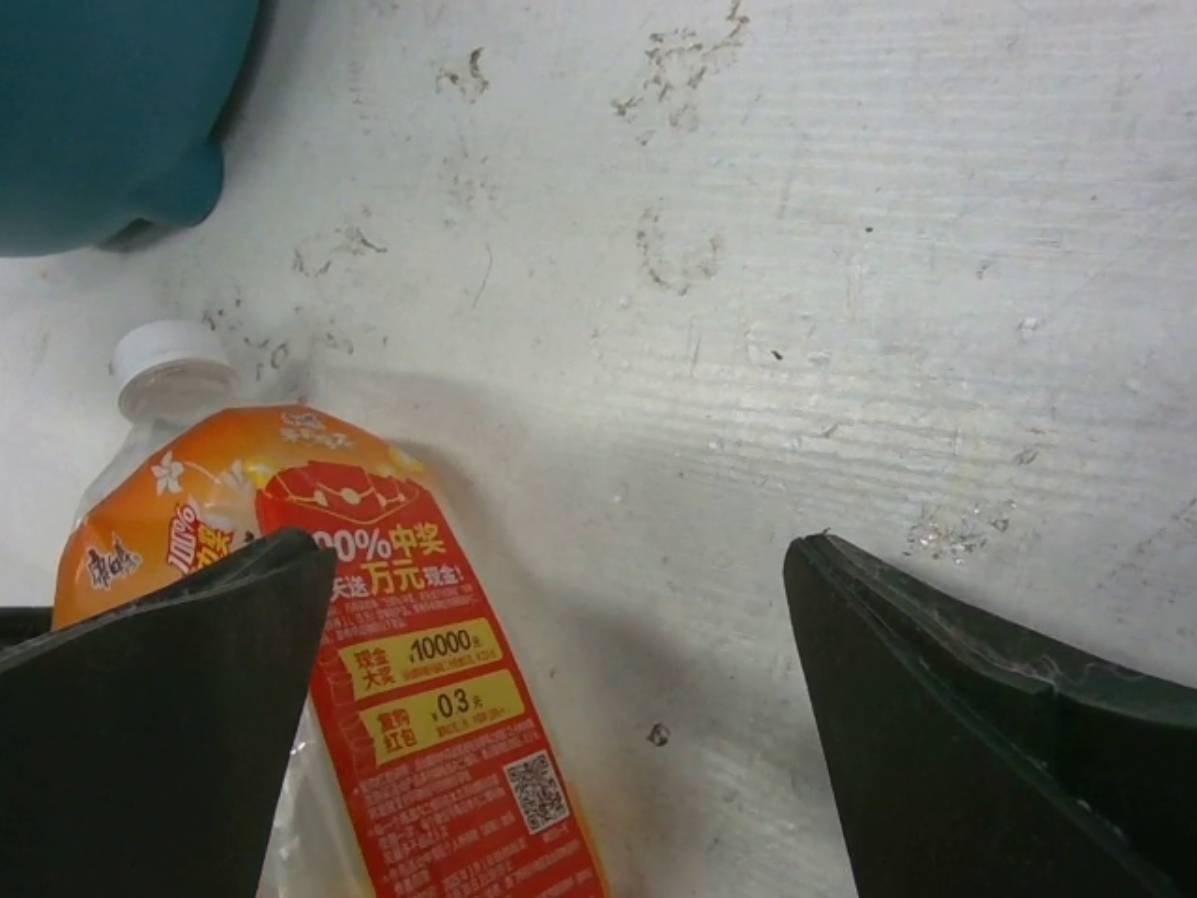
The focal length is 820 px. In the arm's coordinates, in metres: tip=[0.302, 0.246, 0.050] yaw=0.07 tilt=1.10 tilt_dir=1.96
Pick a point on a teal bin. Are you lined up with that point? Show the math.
Teal bin: at (2, 120)
Spot straight below the gripper: (660, 549)
Gap right in the picture ~ -0.167 m
Gap up in the picture ~ 0.121 m
Picture right, in the arm's axes = (cos(yaw), sin(yaw)) = (cos(0.07), sin(0.07)) = (0.998, 0.070)
Picture up, in the arm's axes = (-sin(yaw), cos(yaw)) = (-0.070, 0.998)
Move = gap right * picture right + gap up * picture up = -0.167 * (0.998, 0.070) + 0.121 * (-0.070, 0.998) = (-0.175, 0.109) m
Goal = tip + move = (0.302, 0.246) + (-0.175, 0.109) = (0.127, 0.355) m
Distance to move = sqrt((-0.175)**2 + 0.109**2) = 0.206 m
Lined up (within 0.02 m)? 0.206 >= 0.02, so no
